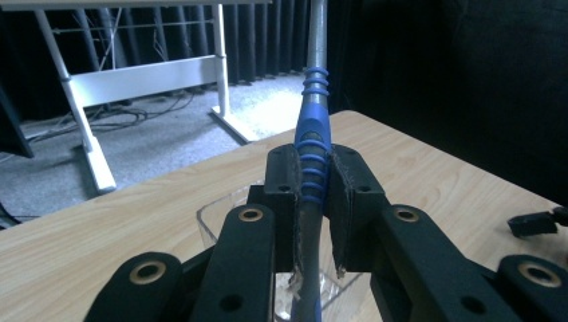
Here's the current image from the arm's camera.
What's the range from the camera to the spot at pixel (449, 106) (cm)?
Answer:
117.0 cm.
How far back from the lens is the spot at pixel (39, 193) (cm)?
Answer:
118.1 cm.
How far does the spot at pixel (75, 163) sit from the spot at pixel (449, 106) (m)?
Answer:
1.677 m.
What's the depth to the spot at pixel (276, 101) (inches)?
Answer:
78.8 in.
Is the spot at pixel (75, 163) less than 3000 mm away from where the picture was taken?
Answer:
Yes.
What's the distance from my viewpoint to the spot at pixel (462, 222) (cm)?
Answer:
35.5 cm.
